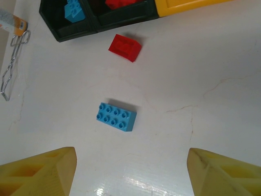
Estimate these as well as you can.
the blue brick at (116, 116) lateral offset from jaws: 2 cm to the left
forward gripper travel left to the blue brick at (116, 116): 15 cm
